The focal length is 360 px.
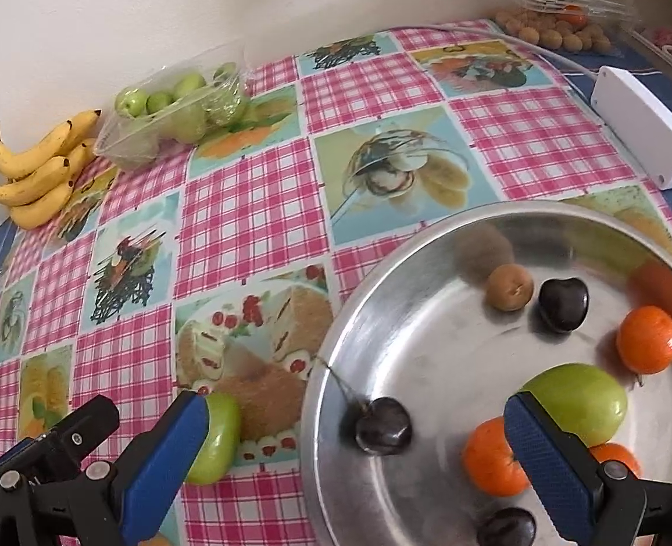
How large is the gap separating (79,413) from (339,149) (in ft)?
0.825

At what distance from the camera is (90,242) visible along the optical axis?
31.9 cm

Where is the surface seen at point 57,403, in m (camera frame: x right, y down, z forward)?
(-0.255, 0.112, 0.233)

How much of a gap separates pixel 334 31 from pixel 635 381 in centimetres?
47.0

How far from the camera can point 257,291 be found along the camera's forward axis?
0.229 metres

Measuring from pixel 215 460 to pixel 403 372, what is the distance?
0.109m

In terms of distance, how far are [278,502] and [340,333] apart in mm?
100

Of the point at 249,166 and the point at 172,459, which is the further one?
the point at 249,166

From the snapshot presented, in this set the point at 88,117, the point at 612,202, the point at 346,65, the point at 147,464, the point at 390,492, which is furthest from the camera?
the point at 88,117

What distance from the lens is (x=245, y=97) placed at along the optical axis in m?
0.329

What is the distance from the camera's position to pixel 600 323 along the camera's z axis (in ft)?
0.524

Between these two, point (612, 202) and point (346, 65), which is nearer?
point (612, 202)

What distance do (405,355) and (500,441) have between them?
0.070 metres

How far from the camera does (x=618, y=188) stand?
7.73 inches

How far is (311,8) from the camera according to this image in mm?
353

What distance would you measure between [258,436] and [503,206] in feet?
0.609

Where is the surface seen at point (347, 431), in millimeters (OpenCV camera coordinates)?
(5, 75, 158)

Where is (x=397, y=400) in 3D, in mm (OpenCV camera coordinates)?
(31, 65, 172)

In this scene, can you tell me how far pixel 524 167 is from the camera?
226mm

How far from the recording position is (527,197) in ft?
0.694

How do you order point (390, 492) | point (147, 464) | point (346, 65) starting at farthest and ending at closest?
point (346, 65) → point (390, 492) → point (147, 464)

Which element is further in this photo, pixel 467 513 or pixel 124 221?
pixel 124 221

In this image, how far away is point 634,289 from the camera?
153mm
